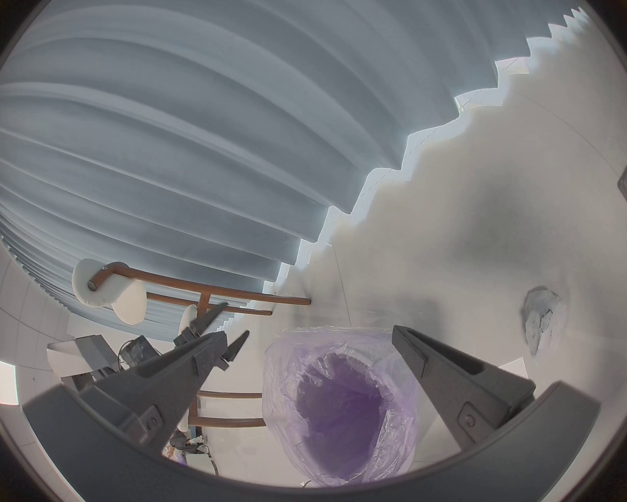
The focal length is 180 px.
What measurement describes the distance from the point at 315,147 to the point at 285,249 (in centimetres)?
43.7

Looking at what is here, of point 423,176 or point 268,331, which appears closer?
point 423,176

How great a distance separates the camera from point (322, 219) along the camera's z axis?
68.8 centimetres

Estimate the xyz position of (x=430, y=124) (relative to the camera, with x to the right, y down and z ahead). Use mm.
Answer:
(344, -367, 395)

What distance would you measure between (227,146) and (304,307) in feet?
2.004

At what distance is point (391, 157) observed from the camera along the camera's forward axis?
1.493 feet

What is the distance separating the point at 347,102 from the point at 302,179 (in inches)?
8.73

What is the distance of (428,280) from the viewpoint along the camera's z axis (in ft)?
1.203

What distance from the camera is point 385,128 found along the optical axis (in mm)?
393

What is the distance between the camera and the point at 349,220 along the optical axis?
2.061ft

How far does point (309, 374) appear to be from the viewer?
0.875 ft

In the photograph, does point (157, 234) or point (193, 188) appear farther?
point (157, 234)

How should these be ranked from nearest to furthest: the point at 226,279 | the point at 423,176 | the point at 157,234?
the point at 423,176 → the point at 157,234 → the point at 226,279

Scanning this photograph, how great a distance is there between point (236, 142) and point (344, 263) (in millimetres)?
470

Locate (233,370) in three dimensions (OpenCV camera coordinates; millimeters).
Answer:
(-629, 955, 1202)

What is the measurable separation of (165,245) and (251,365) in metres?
0.841

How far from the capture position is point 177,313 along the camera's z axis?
1.240 m

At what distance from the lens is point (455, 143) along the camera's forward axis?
0.350 m

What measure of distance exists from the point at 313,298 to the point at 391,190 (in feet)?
1.544

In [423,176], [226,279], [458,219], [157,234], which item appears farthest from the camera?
[226,279]

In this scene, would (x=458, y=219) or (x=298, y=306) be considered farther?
(x=298, y=306)

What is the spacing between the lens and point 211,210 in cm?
57.2

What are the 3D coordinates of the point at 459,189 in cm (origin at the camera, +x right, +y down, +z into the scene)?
(34.3, -14.1, 33.8)
